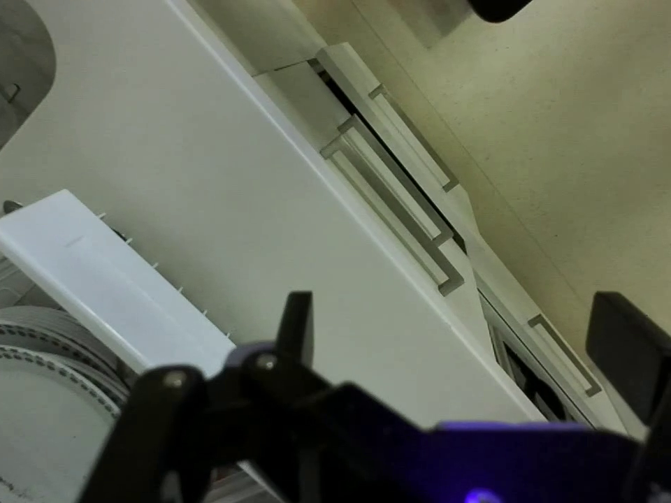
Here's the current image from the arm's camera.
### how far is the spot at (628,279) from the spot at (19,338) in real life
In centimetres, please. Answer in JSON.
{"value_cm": 152}

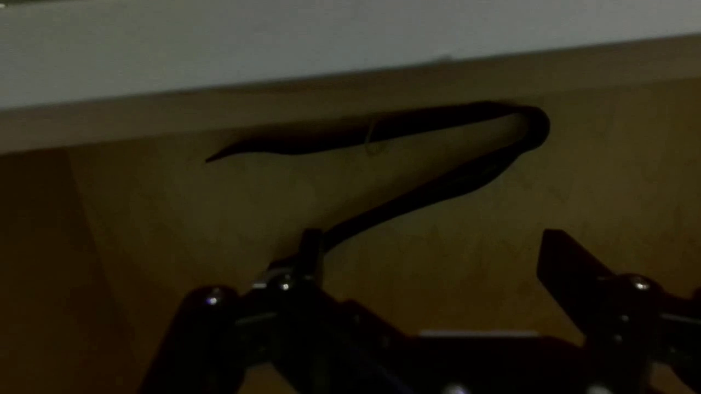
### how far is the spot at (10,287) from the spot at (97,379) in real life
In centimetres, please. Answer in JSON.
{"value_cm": 7}

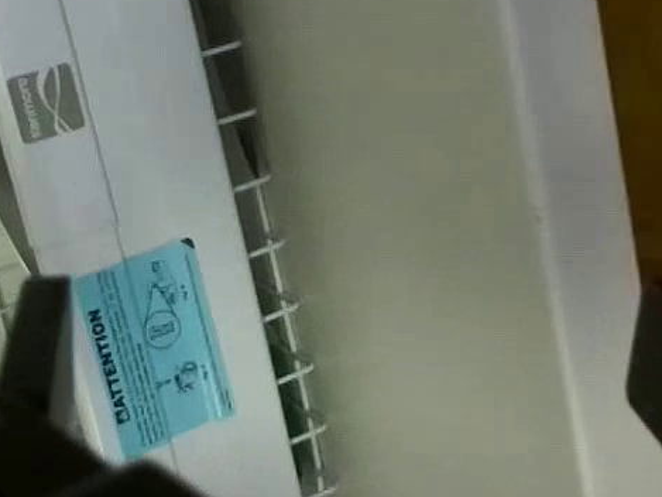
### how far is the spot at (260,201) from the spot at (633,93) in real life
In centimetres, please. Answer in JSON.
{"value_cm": 19}

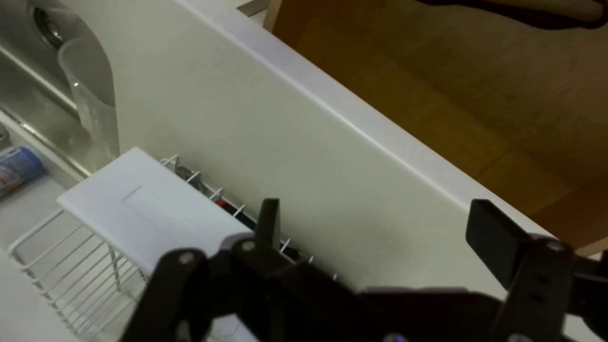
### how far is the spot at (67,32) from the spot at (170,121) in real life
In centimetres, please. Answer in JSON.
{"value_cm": 47}

